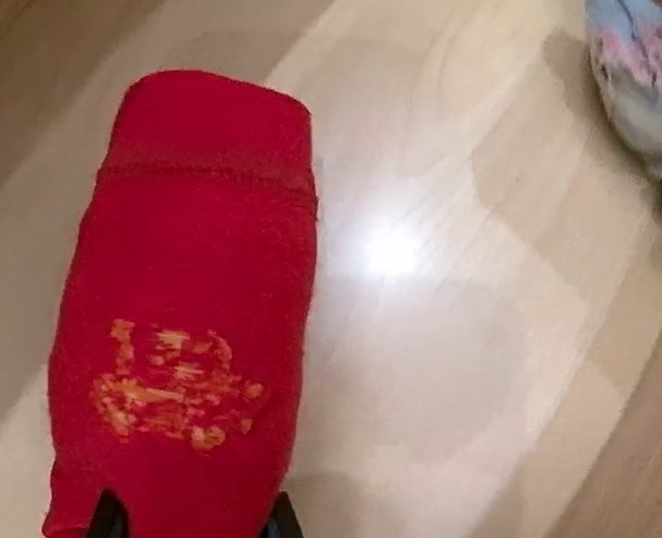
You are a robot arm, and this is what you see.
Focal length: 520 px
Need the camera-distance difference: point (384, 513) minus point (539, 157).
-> -24 mm.
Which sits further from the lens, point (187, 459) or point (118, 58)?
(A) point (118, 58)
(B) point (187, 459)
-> A
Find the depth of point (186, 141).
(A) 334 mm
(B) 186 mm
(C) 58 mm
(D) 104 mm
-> D
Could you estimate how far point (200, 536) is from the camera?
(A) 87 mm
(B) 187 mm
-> A
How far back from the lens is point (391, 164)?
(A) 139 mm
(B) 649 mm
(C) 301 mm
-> A
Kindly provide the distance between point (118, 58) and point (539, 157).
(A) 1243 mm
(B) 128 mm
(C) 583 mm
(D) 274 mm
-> B
